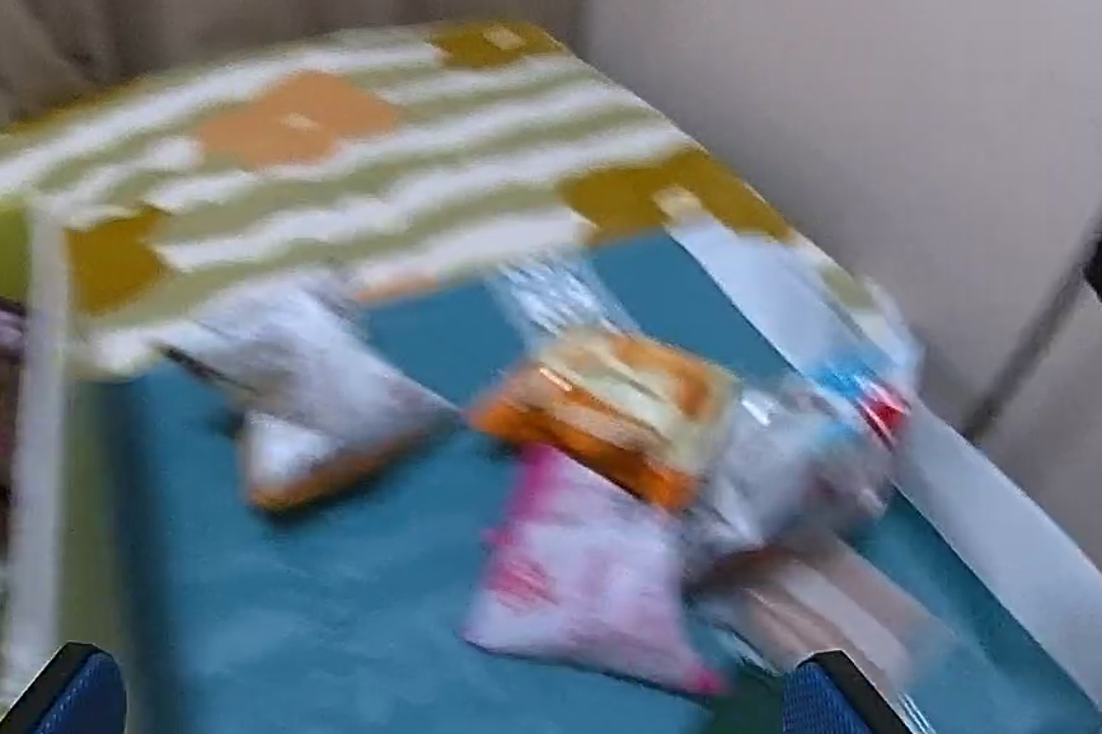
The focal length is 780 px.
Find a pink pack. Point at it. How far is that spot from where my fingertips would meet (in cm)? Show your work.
Where the fingertips would meet: at (453, 650), depth: about 13.1 cm
Pink pack: at (587, 563), depth: about 34.3 cm
Ahead = object depth - fingertip depth = 34.3 - 13.1 = 21.2 cm
Right of the fingertips: about 5.9 cm
Down from the fingertips: about 1.7 cm
Straight-line distance = sqrt(ahead^2 + right^2 + down^2) = sqrt(21.2^2 + 5.9^2 + 1.7^2) = 22.1 cm
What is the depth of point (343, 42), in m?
1.28
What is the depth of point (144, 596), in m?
0.38
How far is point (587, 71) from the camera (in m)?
1.20
